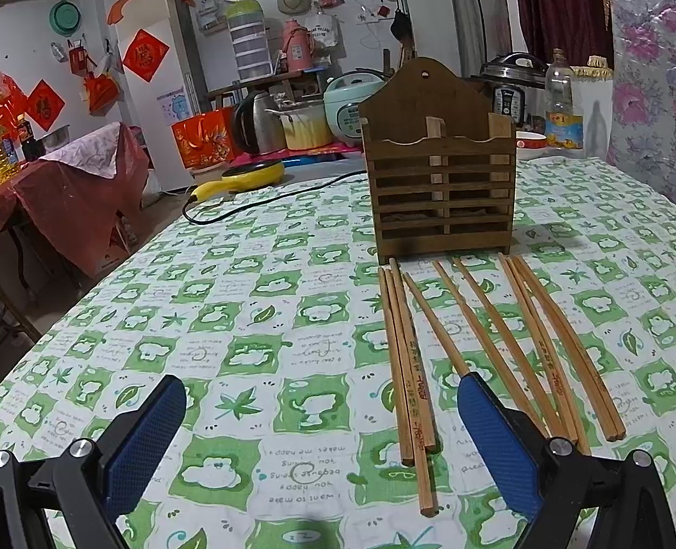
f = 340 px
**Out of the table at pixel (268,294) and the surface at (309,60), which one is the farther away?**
The surface at (309,60).

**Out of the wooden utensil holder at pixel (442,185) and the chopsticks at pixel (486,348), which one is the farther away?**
The wooden utensil holder.

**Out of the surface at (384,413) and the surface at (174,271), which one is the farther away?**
The surface at (174,271).

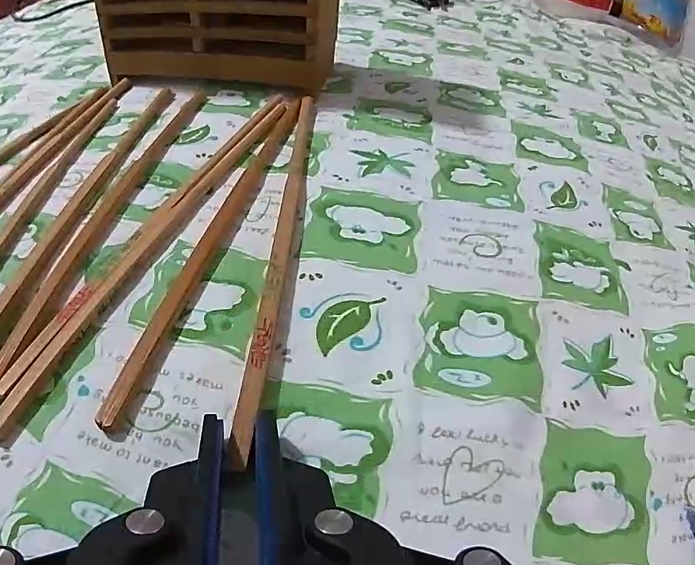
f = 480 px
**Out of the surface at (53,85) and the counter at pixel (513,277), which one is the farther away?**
The surface at (53,85).

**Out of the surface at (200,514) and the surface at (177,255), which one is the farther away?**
The surface at (177,255).

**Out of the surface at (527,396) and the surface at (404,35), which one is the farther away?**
The surface at (404,35).

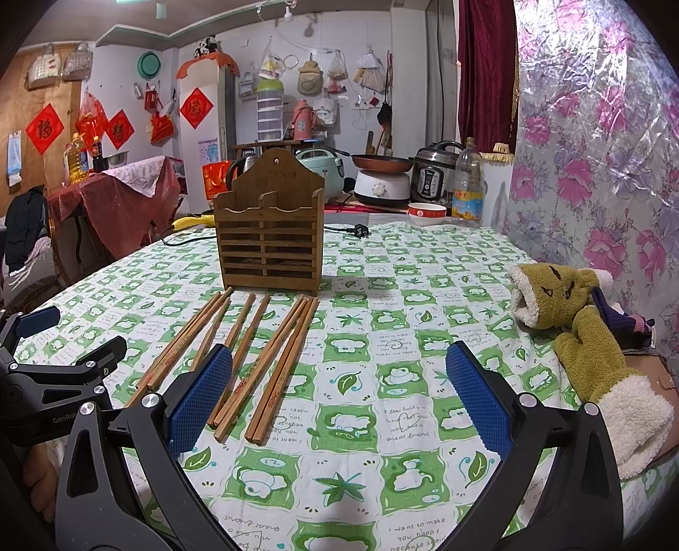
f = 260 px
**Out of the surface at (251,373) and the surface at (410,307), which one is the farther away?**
The surface at (410,307).

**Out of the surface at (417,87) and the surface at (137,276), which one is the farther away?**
The surface at (417,87).

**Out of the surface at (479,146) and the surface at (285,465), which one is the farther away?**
The surface at (479,146).

